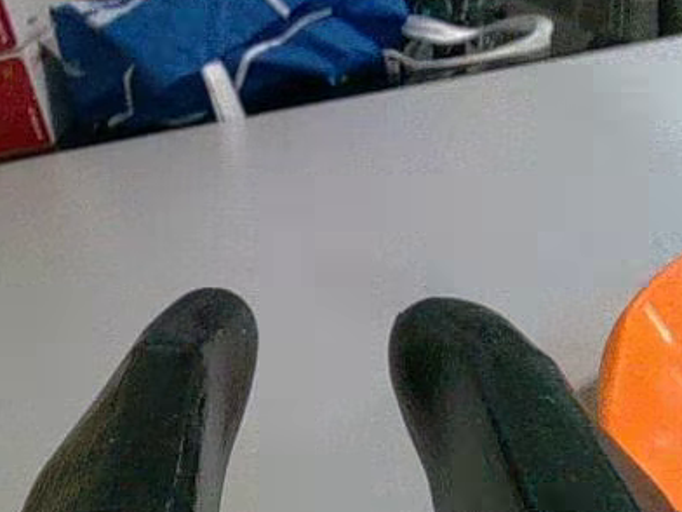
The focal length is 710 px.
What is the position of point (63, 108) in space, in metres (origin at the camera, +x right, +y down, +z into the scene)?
(-0.325, -0.173, 0.792)

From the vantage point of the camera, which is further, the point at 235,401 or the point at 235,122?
the point at 235,122

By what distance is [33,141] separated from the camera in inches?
29.72

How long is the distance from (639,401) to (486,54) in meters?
0.630

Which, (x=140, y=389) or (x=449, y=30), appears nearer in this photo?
(x=140, y=389)

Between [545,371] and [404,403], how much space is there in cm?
2.7

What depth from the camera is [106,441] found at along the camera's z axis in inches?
2.54

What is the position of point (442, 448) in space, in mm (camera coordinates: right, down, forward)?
(12, 24, 88)

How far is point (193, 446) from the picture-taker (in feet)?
0.213

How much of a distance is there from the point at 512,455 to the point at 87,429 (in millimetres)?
41

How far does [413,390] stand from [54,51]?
82.9cm

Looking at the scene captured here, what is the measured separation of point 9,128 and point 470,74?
0.514 meters

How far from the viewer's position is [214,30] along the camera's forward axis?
70.9 centimetres

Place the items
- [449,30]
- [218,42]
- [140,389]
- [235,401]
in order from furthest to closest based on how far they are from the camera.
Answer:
1. [449,30]
2. [218,42]
3. [235,401]
4. [140,389]

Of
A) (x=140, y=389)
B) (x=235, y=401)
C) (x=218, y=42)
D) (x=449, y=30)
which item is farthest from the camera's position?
(x=449, y=30)

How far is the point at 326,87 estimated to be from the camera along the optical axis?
77.2 centimetres

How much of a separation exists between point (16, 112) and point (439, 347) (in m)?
0.767

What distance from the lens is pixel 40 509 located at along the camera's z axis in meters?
0.062

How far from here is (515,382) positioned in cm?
7.6

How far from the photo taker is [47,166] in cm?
68.1

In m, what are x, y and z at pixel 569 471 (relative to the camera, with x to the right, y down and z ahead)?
(0.021, 0.019, 0.065)

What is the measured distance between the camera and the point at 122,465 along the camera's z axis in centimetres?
6.2
